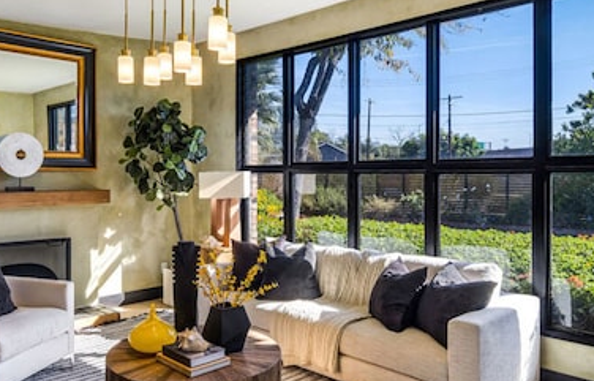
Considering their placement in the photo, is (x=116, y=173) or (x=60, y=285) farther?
(x=116, y=173)

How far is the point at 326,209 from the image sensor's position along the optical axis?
4958 mm

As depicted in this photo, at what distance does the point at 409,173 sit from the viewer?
4.32 meters

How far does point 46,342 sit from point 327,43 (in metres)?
3.29

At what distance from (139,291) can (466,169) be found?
376 cm

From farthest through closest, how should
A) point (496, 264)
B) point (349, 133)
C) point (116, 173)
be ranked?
point (116, 173)
point (349, 133)
point (496, 264)

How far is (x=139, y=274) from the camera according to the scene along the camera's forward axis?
595cm

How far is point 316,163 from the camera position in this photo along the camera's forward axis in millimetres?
4988

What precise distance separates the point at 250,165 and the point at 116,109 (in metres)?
1.56

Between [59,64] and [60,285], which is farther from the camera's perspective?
[59,64]

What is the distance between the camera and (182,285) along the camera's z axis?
11.7ft

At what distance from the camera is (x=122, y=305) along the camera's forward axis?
5739 millimetres

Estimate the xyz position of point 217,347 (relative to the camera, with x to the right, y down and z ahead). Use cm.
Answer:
(-42, 82, 286)

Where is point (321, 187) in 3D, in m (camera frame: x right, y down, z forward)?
(0.21, -0.03, 4.99)

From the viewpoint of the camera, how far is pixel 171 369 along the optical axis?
273cm

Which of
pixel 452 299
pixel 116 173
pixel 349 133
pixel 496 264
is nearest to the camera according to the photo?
pixel 452 299

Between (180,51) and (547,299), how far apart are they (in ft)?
9.06

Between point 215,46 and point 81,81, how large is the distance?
3287mm

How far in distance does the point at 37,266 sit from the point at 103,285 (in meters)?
0.76

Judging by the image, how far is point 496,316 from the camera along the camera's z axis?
311 centimetres

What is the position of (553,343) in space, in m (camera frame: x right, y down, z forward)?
(1.62, 0.97, 3.60)

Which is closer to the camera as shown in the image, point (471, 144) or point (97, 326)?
point (471, 144)

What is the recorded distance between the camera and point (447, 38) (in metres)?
4.11
